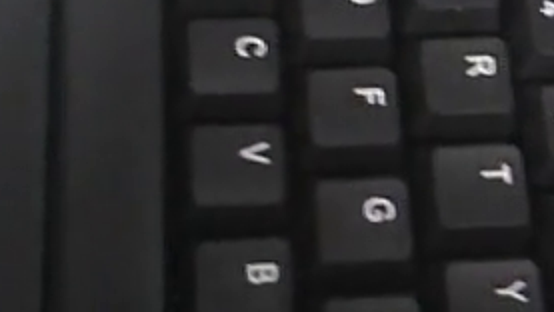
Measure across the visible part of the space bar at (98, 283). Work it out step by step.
True span ≈ 1.8 cm
Edges: (48, 282), (164, 286)
Span in the image = √((164 - 48)² + (286 - 282)²) = 116 px
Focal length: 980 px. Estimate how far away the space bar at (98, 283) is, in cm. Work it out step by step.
Distance from the camera = focal length · true span / span in the image = 980 · 1.8 / 116 = 15.2 cm
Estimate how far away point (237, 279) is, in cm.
14.7
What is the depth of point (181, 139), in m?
0.156
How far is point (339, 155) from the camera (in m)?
0.155
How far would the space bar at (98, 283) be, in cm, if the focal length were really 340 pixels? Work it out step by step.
Distance from the camera = focal length · true span / span in the image = 340 · 1.8 / 116 = 5.3 cm
